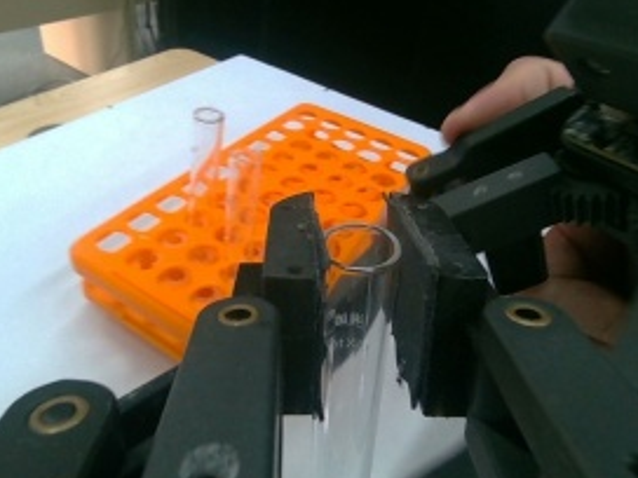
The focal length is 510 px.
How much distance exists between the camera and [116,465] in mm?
59

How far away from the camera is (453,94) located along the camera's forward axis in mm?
1109

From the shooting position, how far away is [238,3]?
4.453 ft

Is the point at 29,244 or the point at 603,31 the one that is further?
the point at 29,244

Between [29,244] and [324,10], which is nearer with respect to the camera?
[29,244]

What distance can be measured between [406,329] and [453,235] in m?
0.02

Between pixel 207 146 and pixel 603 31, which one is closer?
pixel 603 31

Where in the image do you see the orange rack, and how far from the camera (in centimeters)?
(273, 183), 32.9 centimeters

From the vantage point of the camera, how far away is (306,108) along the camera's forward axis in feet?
1.37

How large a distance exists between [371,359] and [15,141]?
466mm

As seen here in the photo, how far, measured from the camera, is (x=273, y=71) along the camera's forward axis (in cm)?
58.0

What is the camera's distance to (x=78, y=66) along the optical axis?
76.50 inches

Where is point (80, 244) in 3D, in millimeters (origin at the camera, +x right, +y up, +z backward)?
(-126, -3, -263)

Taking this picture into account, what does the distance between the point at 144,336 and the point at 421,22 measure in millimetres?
1018

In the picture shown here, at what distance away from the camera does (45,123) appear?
1.561ft

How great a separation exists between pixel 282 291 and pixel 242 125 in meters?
0.42

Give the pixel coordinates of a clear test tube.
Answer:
(350, 345)

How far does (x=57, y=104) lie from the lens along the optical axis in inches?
19.85

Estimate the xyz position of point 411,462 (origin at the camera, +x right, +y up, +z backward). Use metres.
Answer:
(0.045, -0.109, -0.251)
